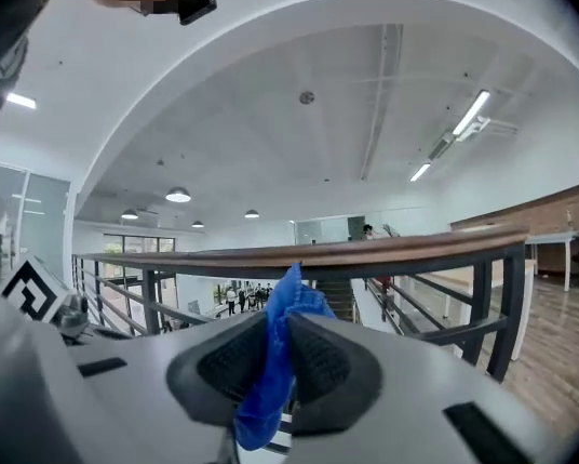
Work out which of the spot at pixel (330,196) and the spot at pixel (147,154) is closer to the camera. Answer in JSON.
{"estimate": "spot at pixel (147,154)"}
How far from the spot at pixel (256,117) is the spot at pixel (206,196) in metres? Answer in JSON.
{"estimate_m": 4.74}
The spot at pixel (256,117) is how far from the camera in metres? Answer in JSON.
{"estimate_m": 2.88}
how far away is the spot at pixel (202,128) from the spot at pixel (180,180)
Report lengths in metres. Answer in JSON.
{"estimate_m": 2.68}
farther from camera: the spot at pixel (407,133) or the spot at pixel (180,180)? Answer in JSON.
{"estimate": "spot at pixel (180,180)"}
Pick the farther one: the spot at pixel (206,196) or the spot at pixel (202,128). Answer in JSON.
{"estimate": "spot at pixel (206,196)"}
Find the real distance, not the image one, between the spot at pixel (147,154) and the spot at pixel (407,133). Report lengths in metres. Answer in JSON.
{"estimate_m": 6.47}
